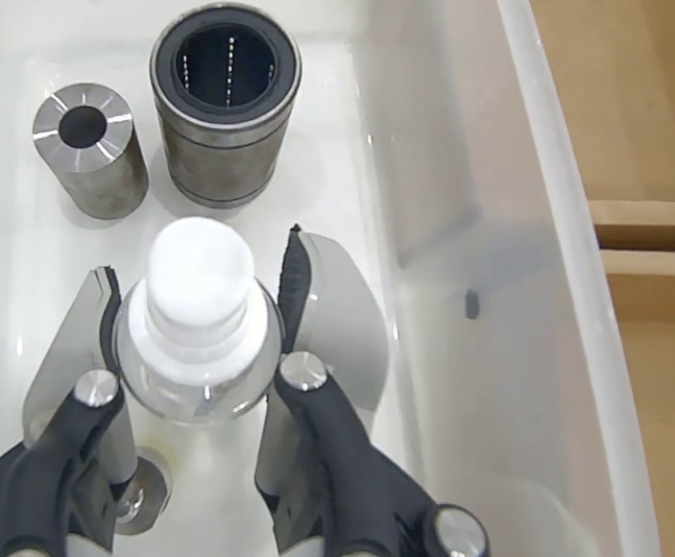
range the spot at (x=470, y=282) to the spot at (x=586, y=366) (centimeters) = 5.2
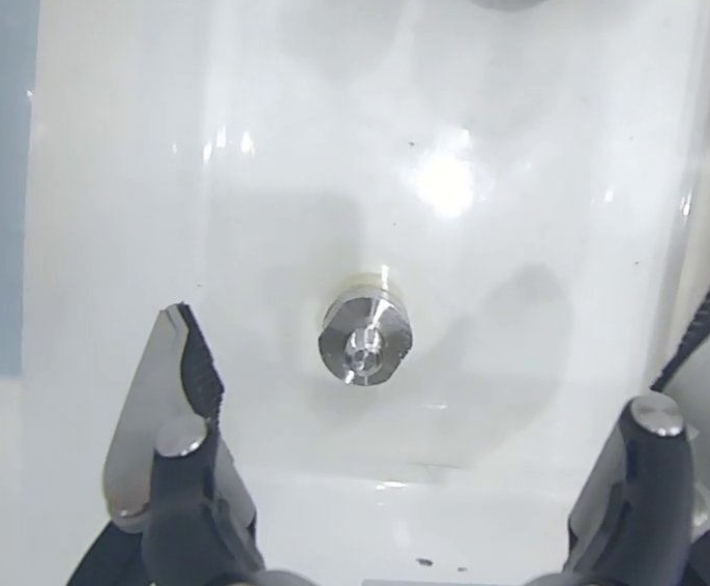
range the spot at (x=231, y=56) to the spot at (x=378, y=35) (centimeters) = 4.8
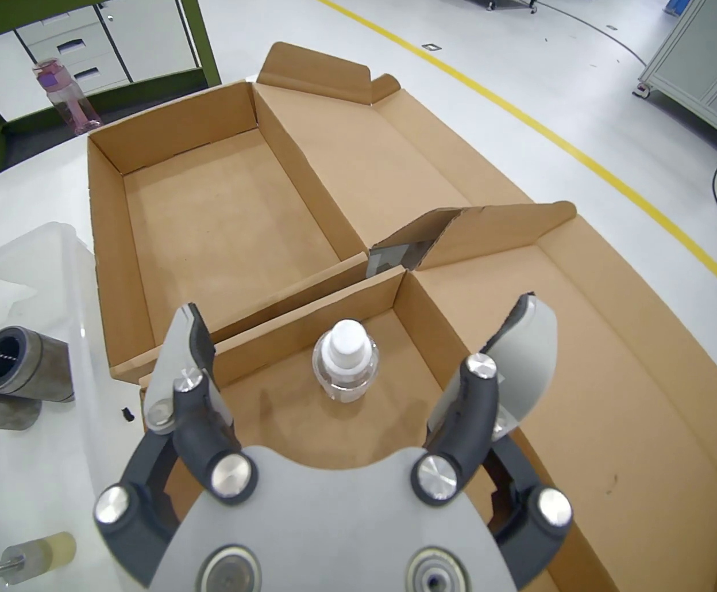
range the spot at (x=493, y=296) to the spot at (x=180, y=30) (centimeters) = 207.1
